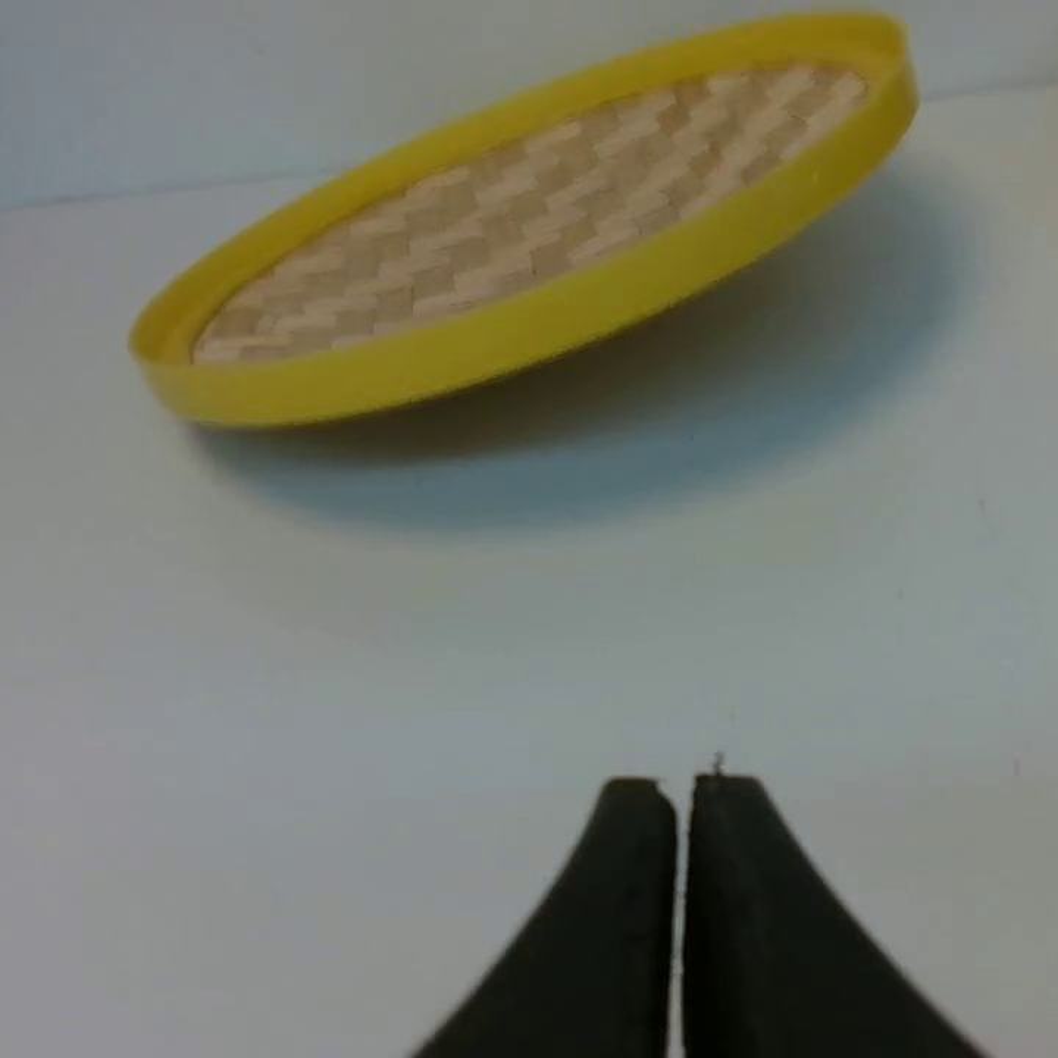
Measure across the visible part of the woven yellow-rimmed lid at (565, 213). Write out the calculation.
Physical size ≈ 22.7 cm
Opposite edges: (153, 387), (908, 69)
Size in the image = √((908 − 153)² + (387 − 69)²) = 819 px
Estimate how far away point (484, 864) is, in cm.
28.6
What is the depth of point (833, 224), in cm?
48.0
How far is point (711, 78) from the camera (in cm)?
48.7
